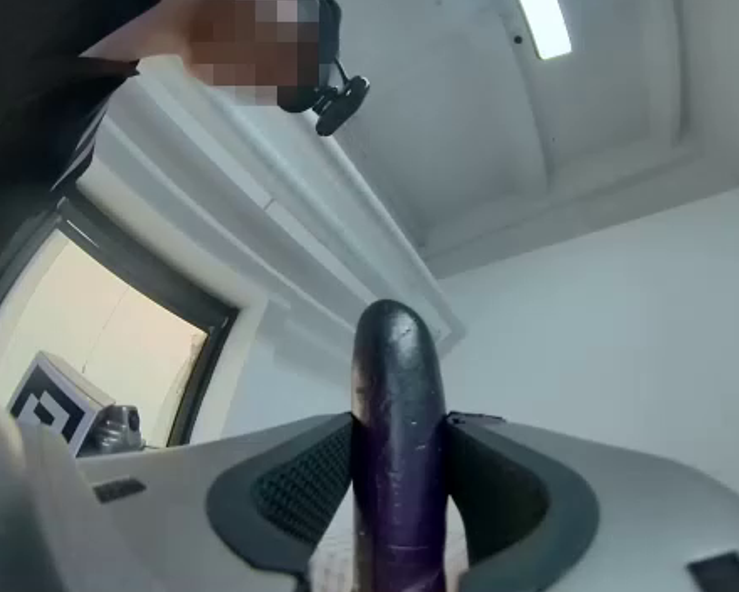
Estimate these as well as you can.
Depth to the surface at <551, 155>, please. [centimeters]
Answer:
about 171.5 centimeters
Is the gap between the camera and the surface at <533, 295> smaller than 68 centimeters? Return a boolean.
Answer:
false
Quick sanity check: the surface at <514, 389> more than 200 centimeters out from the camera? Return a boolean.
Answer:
false
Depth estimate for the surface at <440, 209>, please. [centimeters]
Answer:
about 233.6 centimeters
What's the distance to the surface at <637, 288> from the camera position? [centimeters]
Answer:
about 86.4 centimeters
